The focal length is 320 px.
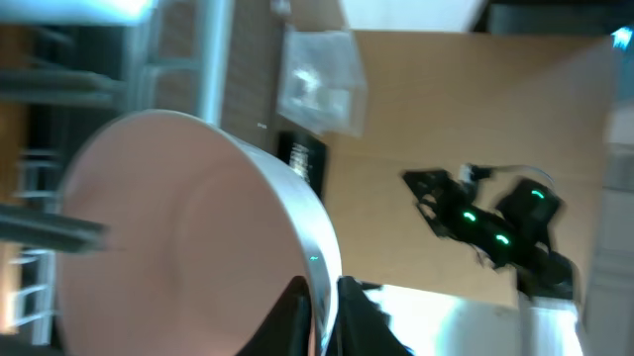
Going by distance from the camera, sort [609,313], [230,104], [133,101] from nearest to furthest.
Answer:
[133,101]
[230,104]
[609,313]

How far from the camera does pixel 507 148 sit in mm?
939

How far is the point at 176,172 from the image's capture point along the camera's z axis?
0.132 metres

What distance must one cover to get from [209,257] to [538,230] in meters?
0.484

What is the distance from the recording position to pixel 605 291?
2616mm

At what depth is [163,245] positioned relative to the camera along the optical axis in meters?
0.145

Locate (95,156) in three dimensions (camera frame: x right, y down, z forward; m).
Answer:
(-0.087, -0.008, 0.124)

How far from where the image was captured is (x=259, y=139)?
0.459 m

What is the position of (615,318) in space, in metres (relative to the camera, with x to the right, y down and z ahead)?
(2.397, 1.139, 2.583)

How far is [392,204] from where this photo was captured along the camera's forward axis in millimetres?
1024

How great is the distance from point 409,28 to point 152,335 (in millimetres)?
1072

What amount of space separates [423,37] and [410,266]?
717 mm

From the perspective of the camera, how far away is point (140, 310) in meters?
0.140

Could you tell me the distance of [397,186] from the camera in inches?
40.08

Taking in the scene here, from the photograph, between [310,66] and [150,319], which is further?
[310,66]

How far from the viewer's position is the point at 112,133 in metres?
0.121

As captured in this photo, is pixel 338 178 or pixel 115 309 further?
pixel 338 178

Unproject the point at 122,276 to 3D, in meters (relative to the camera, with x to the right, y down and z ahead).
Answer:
(-0.087, 0.043, 0.140)

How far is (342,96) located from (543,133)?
610 mm

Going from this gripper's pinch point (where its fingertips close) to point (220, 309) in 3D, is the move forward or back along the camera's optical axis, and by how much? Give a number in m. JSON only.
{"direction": "forward", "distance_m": 0.047}

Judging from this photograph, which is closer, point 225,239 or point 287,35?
point 225,239

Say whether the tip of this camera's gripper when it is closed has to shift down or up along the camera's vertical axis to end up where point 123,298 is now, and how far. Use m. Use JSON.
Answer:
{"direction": "down", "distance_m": 0.019}

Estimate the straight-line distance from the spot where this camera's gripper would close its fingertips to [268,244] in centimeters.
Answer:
4.3

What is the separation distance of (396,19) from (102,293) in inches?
40.25

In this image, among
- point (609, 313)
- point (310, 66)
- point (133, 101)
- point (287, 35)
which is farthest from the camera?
point (609, 313)

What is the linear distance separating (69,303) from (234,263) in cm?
7.0

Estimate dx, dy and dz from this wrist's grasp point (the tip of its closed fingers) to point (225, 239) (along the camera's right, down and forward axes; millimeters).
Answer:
(-40, -7, 44)
